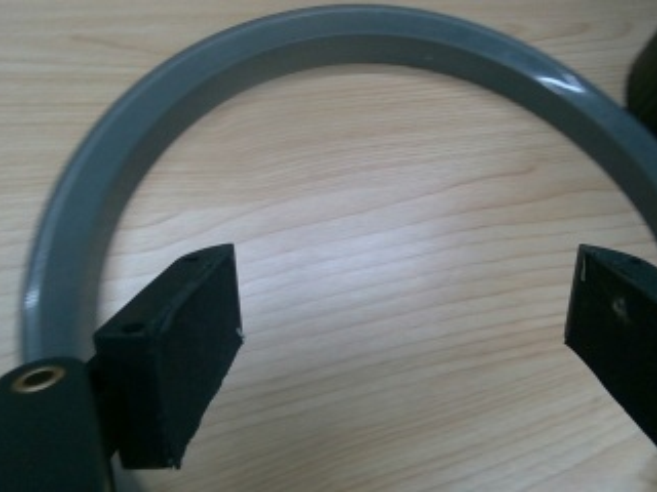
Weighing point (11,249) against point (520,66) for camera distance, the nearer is point (11,249).
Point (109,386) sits 70 millimetres from the camera.
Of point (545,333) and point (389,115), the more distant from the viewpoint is point (389,115).
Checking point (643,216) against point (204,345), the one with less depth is point (204,345).
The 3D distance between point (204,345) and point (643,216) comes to 206 millimetres.
